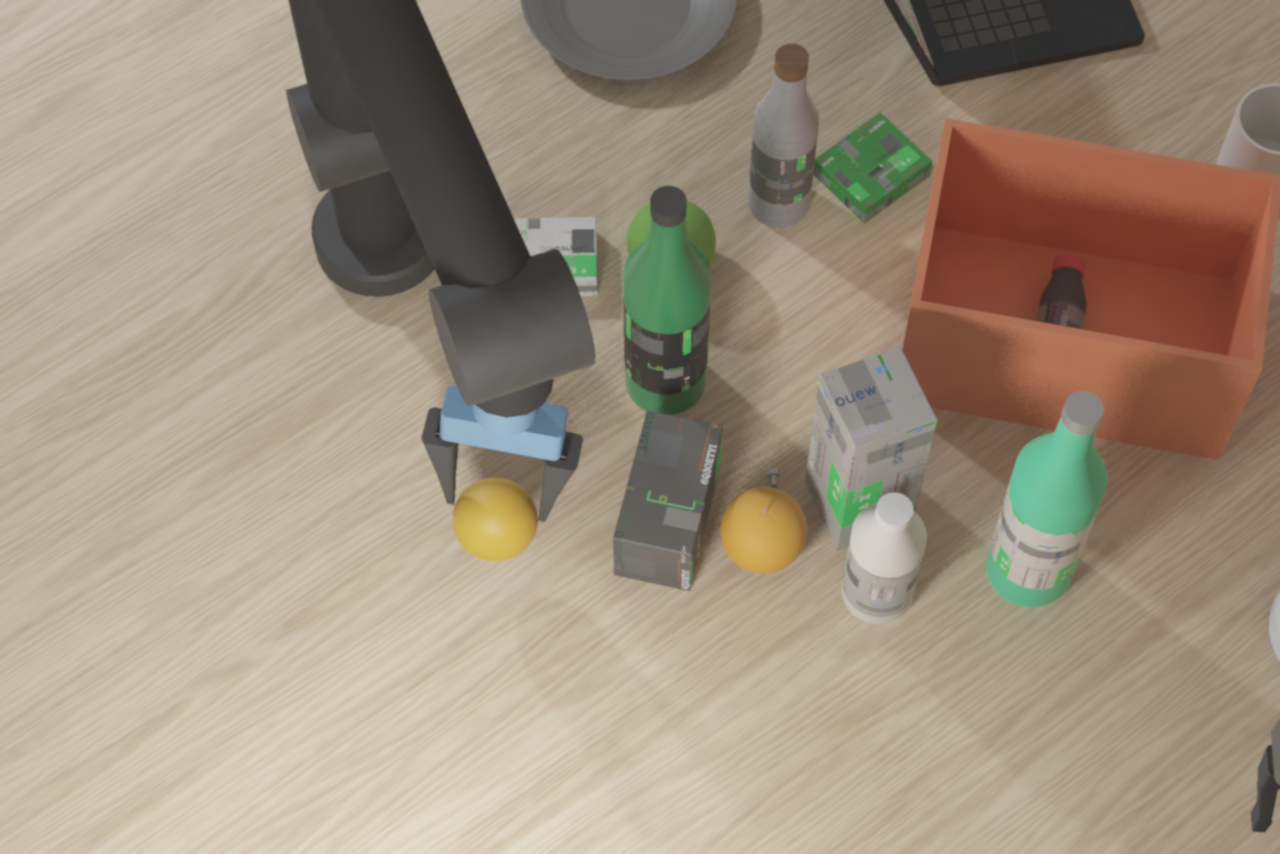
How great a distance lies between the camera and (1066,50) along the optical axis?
2.372 meters

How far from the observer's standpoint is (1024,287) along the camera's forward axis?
2.256m

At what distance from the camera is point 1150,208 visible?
2.186m

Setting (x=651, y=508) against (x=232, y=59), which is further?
(x=232, y=59)

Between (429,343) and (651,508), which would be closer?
(651,508)

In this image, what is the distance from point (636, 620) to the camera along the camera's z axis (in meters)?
2.102

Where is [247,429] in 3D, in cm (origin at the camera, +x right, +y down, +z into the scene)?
(-35.9, 0.2, 219.0)

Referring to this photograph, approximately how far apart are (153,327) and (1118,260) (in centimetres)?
91.1

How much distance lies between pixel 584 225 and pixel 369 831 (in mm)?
611

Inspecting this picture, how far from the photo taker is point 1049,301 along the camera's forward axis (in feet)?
7.232

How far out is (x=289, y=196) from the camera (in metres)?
2.308

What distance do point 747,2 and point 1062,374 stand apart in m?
0.561

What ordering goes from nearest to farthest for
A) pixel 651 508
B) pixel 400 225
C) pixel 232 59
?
pixel 651 508 → pixel 400 225 → pixel 232 59

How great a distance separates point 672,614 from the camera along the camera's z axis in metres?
2.104

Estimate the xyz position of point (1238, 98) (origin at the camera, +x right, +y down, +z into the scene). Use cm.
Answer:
(59.0, -32.4, 235.9)

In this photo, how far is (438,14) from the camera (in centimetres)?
240.9

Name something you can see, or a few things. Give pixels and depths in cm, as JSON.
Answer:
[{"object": "box", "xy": [867, 439], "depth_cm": 195.8}]

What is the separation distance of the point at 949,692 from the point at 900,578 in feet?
0.409
